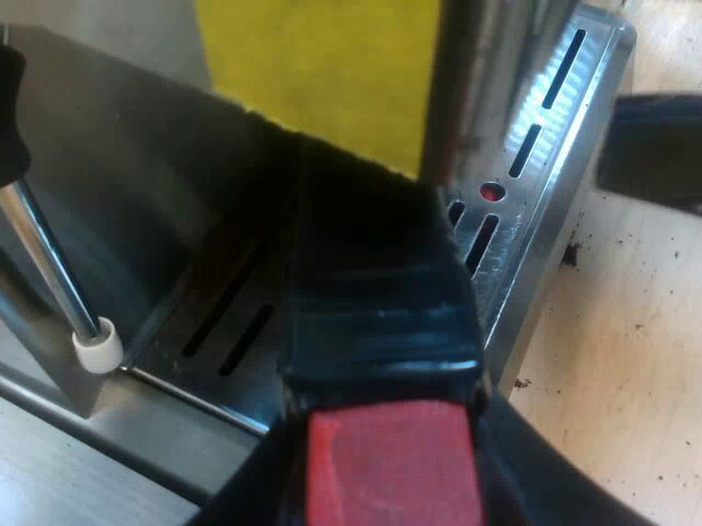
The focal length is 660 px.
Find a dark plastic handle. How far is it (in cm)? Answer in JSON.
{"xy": [13, 150], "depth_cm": 13.8}
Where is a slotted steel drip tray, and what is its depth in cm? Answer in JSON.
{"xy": [213, 353], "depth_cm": 23.8}
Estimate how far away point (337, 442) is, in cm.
8.4
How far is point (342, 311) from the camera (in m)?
0.09
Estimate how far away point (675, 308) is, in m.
0.33
